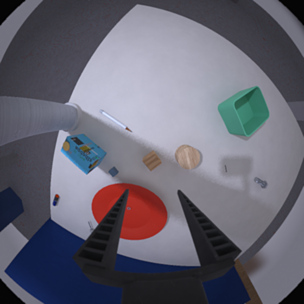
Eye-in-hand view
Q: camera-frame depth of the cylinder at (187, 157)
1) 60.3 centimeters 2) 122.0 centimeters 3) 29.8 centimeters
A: 3) 29.8 centimeters
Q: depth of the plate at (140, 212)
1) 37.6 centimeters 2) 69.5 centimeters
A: 1) 37.6 centimeters
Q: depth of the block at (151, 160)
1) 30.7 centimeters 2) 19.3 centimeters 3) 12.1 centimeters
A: 1) 30.7 centimeters
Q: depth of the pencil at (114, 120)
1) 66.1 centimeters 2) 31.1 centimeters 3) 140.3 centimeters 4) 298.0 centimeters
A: 2) 31.1 centimeters
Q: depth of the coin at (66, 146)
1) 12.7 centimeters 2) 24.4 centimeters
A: 2) 24.4 centimeters
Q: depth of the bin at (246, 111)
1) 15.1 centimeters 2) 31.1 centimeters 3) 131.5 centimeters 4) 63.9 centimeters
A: 2) 31.1 centimeters
